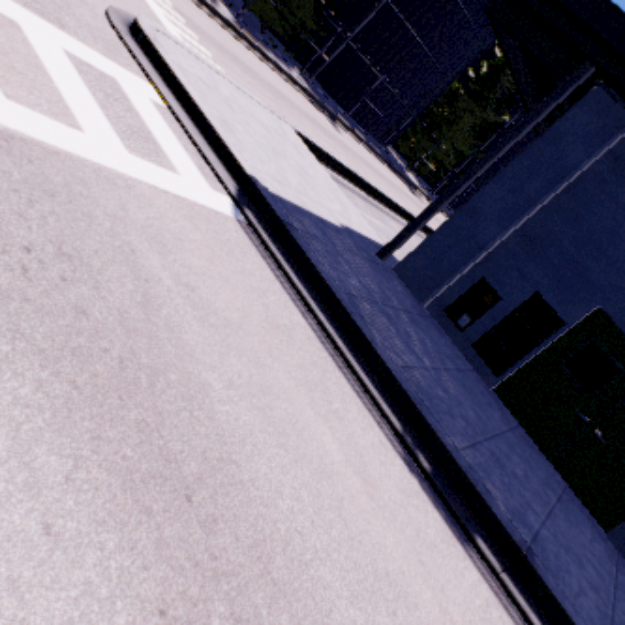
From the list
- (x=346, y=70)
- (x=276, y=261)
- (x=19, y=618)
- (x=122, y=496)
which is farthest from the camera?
(x=346, y=70)

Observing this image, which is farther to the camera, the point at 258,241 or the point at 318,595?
the point at 258,241

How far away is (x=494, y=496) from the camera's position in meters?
6.88

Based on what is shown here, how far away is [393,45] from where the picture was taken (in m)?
35.6

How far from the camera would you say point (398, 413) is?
699cm

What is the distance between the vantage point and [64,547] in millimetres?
2772

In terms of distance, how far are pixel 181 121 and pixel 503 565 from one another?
23.1 feet

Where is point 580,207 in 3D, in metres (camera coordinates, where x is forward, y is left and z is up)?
(10.44, -4.81, 1.88)

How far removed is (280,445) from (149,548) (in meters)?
1.72

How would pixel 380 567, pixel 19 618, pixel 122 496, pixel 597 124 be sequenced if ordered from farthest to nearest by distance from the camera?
pixel 597 124
pixel 380 567
pixel 122 496
pixel 19 618

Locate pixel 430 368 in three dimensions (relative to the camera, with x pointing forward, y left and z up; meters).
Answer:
(8.71, -1.75, -0.82)

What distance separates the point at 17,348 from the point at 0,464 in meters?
0.78

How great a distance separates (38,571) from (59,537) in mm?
193

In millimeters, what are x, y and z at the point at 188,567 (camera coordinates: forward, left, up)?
(3212, 639, -1336)

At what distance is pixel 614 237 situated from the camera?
1013 centimetres

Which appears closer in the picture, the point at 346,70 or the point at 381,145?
the point at 346,70

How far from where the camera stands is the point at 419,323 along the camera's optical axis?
10239mm

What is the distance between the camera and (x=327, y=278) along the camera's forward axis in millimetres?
7798

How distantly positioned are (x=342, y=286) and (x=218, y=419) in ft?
13.6

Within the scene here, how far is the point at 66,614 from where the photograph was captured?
8.42ft

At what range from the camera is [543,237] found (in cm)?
1070

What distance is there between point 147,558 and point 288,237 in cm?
549

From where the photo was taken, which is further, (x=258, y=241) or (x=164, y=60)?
(x=164, y=60)
